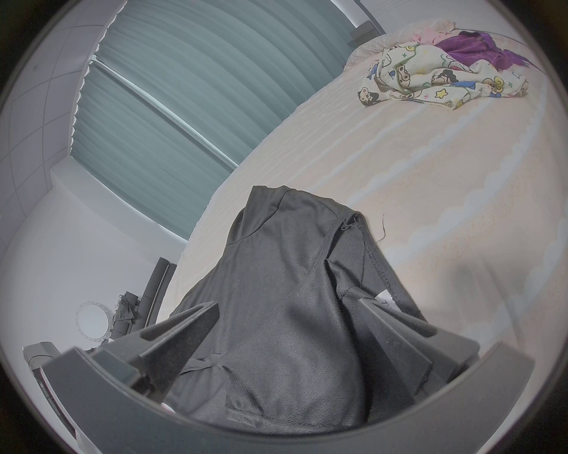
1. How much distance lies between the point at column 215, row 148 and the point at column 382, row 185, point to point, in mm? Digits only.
1634
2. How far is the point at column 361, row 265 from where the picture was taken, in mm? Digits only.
114
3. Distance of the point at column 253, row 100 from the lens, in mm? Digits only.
1097
